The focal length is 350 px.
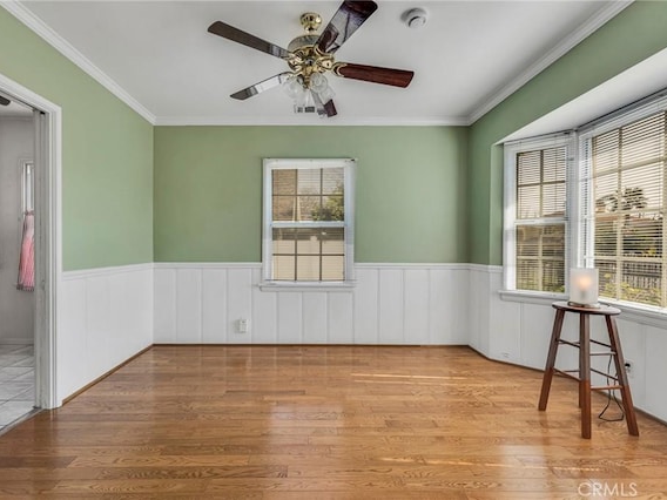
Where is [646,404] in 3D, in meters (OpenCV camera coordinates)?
(2.09, 1.04, 2.47)

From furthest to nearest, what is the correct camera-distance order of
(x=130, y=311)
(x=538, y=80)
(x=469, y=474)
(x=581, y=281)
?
1. (x=130, y=311)
2. (x=538, y=80)
3. (x=581, y=281)
4. (x=469, y=474)

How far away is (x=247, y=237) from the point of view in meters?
3.89

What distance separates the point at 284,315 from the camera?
390 cm

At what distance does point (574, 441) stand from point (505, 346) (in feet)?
4.58

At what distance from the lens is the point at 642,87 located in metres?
2.36

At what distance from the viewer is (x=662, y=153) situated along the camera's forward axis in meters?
2.46

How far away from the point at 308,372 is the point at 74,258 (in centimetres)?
209

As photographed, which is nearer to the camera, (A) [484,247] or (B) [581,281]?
(B) [581,281]

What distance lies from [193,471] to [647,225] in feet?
10.7

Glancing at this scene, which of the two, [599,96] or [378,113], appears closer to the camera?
[599,96]

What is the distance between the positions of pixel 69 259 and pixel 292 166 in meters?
2.28

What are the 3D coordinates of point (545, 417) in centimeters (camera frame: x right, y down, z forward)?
(141, 112, 243)

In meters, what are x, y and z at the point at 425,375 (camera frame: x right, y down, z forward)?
(0.81, 1.10, 3.15)

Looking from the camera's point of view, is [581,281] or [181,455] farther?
[581,281]

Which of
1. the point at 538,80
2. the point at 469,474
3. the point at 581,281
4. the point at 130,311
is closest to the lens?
the point at 469,474

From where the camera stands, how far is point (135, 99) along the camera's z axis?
3.30m

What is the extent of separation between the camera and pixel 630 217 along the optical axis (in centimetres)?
270

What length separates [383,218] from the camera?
3949mm

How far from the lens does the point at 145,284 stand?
3.66m

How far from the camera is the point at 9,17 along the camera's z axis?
1.98 meters

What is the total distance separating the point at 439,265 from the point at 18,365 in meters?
4.34

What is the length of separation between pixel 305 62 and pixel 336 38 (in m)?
0.32
